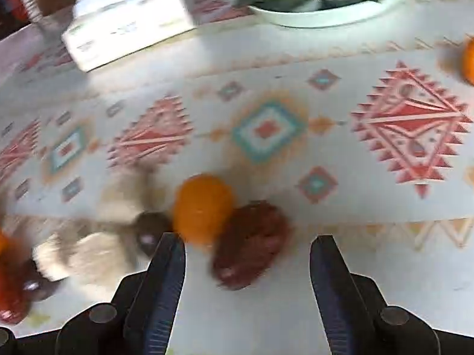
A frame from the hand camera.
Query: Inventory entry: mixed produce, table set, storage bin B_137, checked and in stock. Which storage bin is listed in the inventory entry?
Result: B_137
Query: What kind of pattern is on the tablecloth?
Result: Geometric diamonds and triangles
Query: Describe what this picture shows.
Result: A black two-fingered gripper is over a patterned tablecloth where a round orange item, a dark red oval item and some pale, garlic-like items are lying.
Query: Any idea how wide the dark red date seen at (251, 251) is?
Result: 29 mm
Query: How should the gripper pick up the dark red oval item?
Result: Close the fingers gently across its narrower sides so it doesn't get squashed or roll away.
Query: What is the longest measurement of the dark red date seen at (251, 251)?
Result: 44 mm
